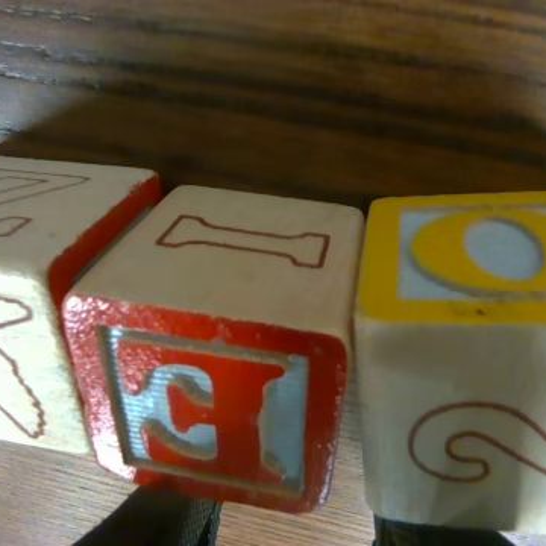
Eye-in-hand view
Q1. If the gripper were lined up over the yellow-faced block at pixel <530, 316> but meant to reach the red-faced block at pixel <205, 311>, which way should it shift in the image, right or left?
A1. left

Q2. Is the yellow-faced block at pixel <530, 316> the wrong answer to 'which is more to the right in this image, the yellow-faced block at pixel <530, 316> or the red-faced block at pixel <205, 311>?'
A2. no

